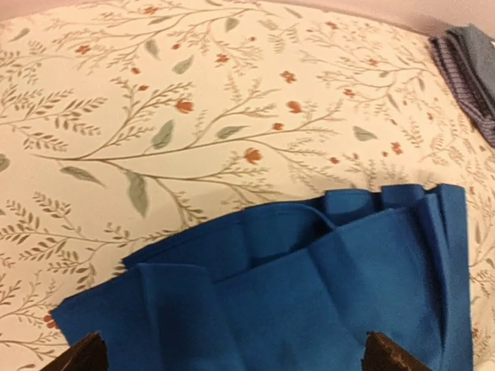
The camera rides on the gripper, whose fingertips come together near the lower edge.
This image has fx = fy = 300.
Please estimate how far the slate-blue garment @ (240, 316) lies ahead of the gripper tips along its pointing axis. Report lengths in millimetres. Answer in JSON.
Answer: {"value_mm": 67}
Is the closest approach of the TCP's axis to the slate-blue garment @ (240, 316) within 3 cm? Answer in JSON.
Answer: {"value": false}
